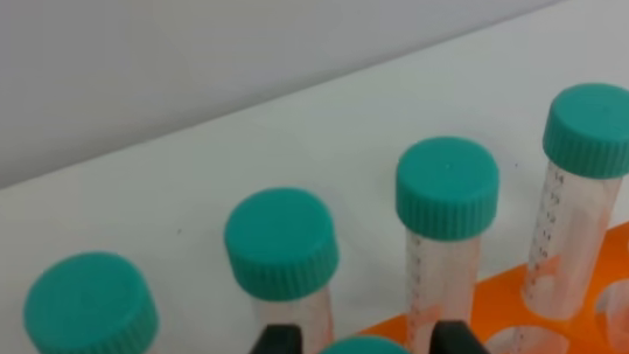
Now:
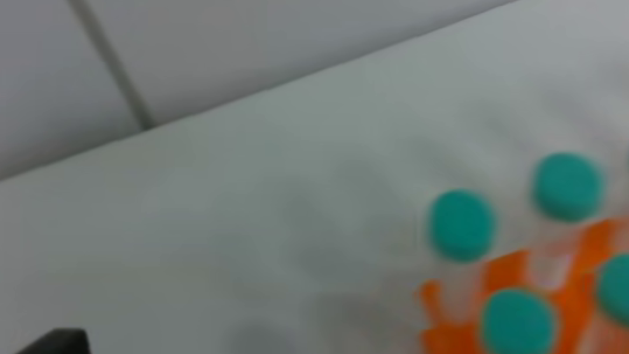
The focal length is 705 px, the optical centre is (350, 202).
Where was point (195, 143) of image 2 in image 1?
out of view
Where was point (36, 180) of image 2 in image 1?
out of view
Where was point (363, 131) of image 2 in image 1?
[157, 209]
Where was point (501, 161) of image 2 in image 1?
hidden
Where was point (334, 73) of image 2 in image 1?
[134, 145]
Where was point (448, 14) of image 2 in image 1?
[278, 81]
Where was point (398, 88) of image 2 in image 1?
[210, 160]
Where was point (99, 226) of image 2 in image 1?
out of view
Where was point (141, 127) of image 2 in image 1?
out of view
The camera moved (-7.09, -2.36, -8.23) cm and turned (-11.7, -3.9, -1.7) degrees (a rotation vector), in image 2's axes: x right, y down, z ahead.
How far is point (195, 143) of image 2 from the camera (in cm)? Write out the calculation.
Match in image 1: out of view, so can't triangulate
Estimated depth: about 39.4 cm
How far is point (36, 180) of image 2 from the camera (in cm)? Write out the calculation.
Match in image 1: out of view, so can't triangulate
Estimated depth: about 37.4 cm
